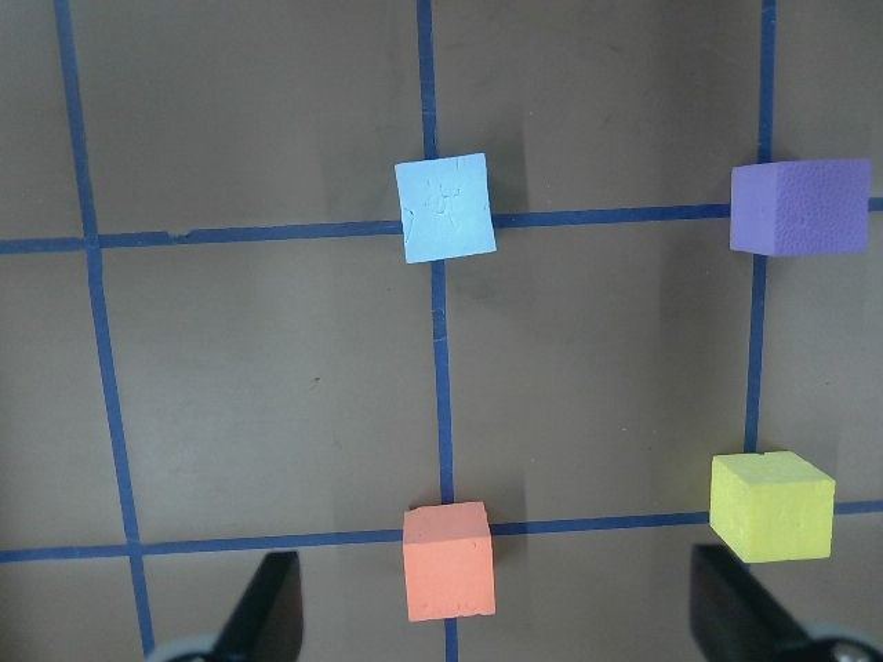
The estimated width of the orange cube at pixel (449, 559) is 2.5 inches.
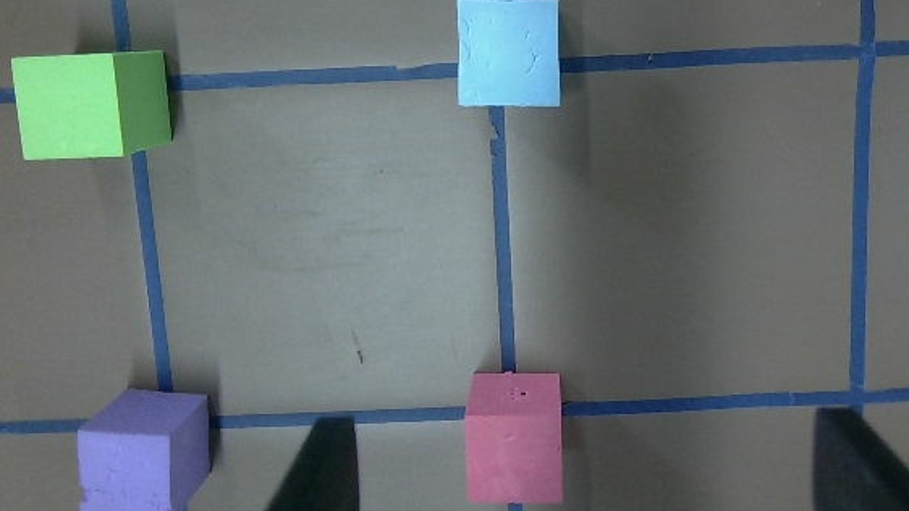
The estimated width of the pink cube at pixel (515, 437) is 2.4 inches.
